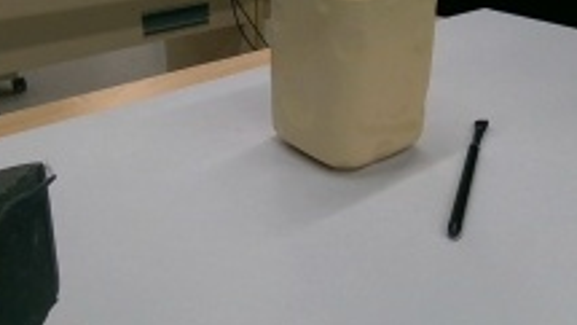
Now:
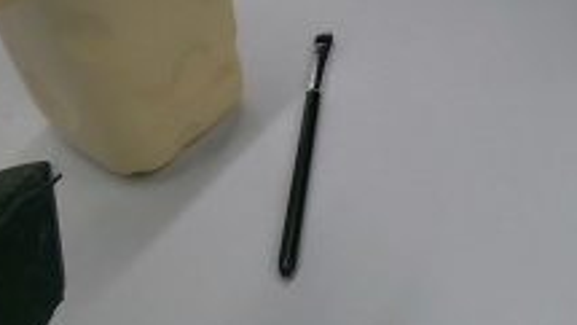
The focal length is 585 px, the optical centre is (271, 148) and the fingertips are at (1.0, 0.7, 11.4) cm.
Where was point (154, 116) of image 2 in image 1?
[366, 122]
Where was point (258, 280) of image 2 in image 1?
[430, 238]
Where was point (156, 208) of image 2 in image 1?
[349, 191]
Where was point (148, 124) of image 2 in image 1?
[361, 127]
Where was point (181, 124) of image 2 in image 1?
[381, 137]
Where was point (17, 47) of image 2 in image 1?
[279, 64]
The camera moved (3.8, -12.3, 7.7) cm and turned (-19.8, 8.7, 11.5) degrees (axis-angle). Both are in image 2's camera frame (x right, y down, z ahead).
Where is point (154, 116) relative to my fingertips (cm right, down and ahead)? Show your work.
In image 1: (366, 122)
Lens distortion: small
With the camera's turn undone = (366, 122) rotated by (19.8, -8.7, -11.5) degrees = (251, -101)
Shift in y = -101 - 116 = -217 px
Pixels from centre = -101 - 148 = -249 px
Depth = (focal length · move down - pixels from centre · move ahead) / shift = (585 · (-12.3) - (-249) · 7.7) / (-217) = (-7195.5 - (-1917.3)) / (-217) = -5278.2 / (-217) = 24.3 cm
Right of the camera = (x - centre x) · depth / focal length = (154 - 271) · 24.3 / 585 = -4.9 cm
Down from the camera = (y - centre y) · depth / focal length = (116 - 148) · 24.3 / 585 = -1.3 cm
From the fingertips = (right, down, depth) - fingertips = (-4.9, -1.3, 24.3) - (1.0, 0.7, 11.4) = (-5.9, -2.0, 12.9) cm
If I closed now, would that point be between the fingertips? no
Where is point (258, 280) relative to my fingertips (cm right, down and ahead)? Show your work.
In image 1: (430, 238)
Lens distortion: small
With the camera's turn undone = (430, 238) rotated by (19.8, -8.7, -11.5) degrees = (333, 11)
Shift in y = 11 - 280 = -269 px
Pixels from centre = 11 - 148 = -137 px
Depth = (focal length · move down - pixels from centre · move ahead) / shift = (585 · (-12.3) - (-137) · 7.7) / (-269) = (-7195.5 - (-1054.9)) / (-269) = -6140.6 / (-269) = 22.8 cm
Right of the camera = (x - centre x) · depth / focal length = (258 - 271) · 22.8 / 585 = -0.5 cm
Down from the camera = (y - centre y) · depth / focal length = (280 - 148) · 22.8 / 585 = 5.1 cm
From the fingertips = (right, down, depth) - fingertips = (-0.5, 5.1, 22.8) - (1.0, 0.7, 11.4) = (-1.5, 4.4, 11.4) cm
If I closed now, would that point be between the fingertips? no
